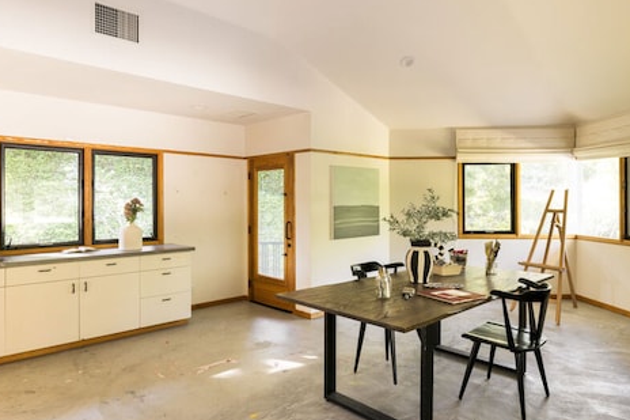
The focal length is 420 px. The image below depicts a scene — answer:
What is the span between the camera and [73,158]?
448cm

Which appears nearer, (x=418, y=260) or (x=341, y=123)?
(x=418, y=260)

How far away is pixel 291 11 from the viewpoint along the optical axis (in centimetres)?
435

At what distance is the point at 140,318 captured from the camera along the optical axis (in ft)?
14.2

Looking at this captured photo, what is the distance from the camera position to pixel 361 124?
19.3 feet

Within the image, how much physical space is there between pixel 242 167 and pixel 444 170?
2.93m

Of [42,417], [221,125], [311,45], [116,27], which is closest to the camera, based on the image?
[42,417]

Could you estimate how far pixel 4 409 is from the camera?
2.70 m

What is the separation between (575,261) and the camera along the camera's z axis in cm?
610

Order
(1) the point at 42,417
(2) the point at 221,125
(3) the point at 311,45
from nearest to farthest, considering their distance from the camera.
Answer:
1. (1) the point at 42,417
2. (3) the point at 311,45
3. (2) the point at 221,125

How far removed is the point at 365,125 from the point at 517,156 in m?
2.14

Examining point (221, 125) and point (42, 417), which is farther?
point (221, 125)

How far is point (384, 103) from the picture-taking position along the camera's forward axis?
5.72 metres

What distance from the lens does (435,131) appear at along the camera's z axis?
633 centimetres

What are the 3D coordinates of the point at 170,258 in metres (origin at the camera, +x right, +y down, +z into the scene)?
(-1.62, 0.55, 4.59)

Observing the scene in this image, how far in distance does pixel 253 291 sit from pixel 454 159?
3470mm

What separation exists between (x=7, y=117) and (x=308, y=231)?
133 inches

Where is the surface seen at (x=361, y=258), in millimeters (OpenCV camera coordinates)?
(631, 681, 5844)

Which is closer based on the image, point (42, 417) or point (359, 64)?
point (42, 417)

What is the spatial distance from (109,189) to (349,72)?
3.16m

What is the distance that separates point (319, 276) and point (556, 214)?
10.5ft

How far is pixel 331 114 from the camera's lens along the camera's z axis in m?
5.46

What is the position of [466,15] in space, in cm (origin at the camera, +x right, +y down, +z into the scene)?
(138, -179, 411)
